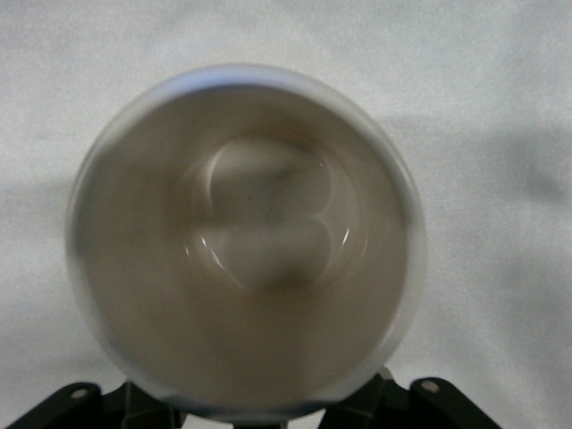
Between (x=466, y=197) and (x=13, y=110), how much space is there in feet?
0.755

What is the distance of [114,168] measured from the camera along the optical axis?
0.099m

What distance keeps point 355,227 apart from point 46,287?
0.541 feet

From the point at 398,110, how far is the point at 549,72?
0.069 metres

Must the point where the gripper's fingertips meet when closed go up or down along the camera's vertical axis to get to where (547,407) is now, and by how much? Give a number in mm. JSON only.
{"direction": "down", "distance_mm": 34}

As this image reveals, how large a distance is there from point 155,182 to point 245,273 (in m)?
0.068

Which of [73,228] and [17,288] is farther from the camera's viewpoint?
[17,288]

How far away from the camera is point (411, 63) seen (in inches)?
6.31

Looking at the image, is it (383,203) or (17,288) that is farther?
(17,288)

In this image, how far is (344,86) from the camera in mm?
164

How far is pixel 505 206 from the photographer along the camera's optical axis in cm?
16.4

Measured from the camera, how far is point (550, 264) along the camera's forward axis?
0.539 feet

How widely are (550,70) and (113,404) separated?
8.60 inches

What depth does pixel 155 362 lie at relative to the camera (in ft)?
0.326

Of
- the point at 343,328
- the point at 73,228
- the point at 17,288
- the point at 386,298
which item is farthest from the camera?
the point at 17,288

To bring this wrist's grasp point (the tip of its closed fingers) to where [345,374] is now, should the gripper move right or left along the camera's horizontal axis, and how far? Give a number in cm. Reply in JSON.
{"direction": "right", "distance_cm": 2.9}

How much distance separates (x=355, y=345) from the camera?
0.402ft

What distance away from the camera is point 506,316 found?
16.8 cm

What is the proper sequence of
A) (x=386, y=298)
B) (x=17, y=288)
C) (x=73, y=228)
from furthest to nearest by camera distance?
1. (x=17, y=288)
2. (x=386, y=298)
3. (x=73, y=228)

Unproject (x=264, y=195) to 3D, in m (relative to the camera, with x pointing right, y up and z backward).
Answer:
(-0.011, 0.010, -0.166)

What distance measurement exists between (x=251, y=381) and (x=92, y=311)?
5.0 centimetres

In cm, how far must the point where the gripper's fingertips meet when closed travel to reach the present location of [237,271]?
3.6

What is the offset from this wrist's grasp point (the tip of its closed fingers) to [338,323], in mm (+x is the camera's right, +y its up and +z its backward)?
(31, 16, 25)

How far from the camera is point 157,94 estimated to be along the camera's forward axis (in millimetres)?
114

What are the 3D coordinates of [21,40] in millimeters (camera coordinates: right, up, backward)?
(-132, 87, -170)

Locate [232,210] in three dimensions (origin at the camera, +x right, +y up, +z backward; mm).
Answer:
(-27, 3, -167)
